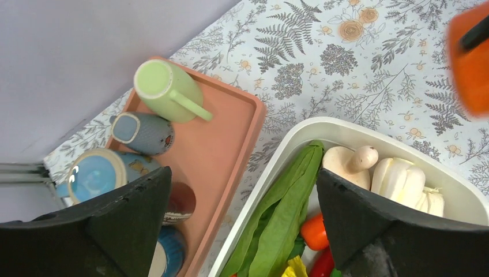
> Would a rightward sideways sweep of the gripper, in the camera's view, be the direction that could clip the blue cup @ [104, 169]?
no
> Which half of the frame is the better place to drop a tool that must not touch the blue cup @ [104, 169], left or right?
right
